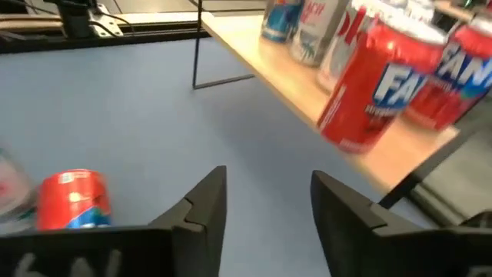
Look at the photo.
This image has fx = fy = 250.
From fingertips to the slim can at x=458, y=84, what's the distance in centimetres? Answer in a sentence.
The slim can at x=458, y=84 lies roughly 28.3 cm from the fingertips.
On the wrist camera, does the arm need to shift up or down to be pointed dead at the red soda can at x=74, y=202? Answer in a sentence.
From the wrist cam's viewpoint, getting the tool on the red soda can at x=74, y=202 means going down.
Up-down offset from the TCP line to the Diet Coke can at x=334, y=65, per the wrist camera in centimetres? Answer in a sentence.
In the gripper's frame, the Diet Coke can at x=334, y=65 sits relative to its pointing line, up or down, at 3.4 cm up.
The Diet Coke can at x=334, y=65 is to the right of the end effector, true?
yes
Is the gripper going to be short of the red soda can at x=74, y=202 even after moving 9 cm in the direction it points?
yes
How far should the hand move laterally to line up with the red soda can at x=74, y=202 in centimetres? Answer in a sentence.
The left/right displacement of the red soda can at x=74, y=202 relative to the tool tip is 18.6 cm to the left.
